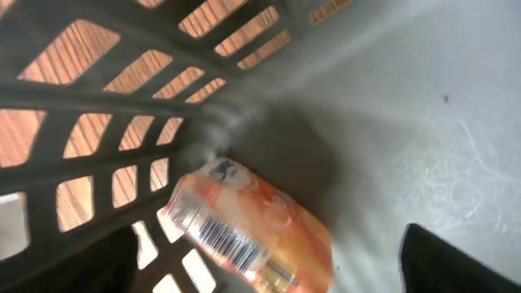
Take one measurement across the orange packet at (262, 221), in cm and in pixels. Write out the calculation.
True size ≈ 4.6 cm
Opposite edges: (229, 271), (282, 192)
Apparent size = √((282 - 229)² + (271 - 192)²) = 95 px
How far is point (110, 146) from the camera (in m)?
0.11
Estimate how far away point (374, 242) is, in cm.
14.6
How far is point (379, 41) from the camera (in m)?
0.13
